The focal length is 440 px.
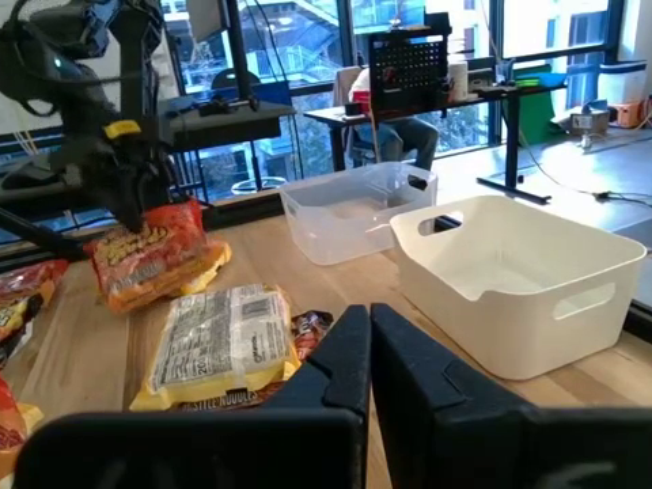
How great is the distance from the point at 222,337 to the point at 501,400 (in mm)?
284

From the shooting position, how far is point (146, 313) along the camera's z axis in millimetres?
502

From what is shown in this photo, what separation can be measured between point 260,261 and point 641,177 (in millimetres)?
3602

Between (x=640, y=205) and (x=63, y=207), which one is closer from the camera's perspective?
(x=63, y=207)

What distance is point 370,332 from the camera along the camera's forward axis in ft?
0.285

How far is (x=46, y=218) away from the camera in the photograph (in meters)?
0.925

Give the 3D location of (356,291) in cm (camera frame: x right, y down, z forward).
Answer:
(3.4, 5.2, 49.0)

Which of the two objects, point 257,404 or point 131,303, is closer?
point 257,404

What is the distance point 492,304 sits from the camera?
12.23 inches

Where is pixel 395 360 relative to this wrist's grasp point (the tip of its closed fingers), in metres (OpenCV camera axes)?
(0.000, 0.002, -0.032)

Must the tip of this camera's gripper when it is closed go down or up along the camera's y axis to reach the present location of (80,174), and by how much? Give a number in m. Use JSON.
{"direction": "up", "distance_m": 0.093}

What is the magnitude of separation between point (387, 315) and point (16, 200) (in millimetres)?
1031

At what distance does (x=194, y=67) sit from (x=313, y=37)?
41.09 inches

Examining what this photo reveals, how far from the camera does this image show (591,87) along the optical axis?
15.651ft

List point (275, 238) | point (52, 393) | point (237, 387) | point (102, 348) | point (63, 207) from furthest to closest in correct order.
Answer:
point (63, 207) → point (275, 238) → point (102, 348) → point (52, 393) → point (237, 387)

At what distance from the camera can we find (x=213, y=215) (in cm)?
75.6

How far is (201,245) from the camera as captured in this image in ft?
1.727

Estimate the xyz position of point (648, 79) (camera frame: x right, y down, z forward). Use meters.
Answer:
(3.420, -1.750, 4.591)

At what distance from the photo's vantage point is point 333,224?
1.861ft

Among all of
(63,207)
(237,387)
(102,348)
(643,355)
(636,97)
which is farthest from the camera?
(636,97)

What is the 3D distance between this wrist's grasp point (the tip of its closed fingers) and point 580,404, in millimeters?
269

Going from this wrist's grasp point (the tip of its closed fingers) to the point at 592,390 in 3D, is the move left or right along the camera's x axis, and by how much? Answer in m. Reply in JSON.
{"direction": "right", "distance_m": 0.180}

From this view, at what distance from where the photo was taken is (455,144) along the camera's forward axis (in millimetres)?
4451

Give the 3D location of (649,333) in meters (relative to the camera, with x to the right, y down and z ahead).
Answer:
(0.261, 0.072, 0.349)

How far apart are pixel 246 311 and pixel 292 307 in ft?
0.419

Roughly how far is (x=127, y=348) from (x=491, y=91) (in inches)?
109.43

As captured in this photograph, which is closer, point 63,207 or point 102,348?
point 102,348
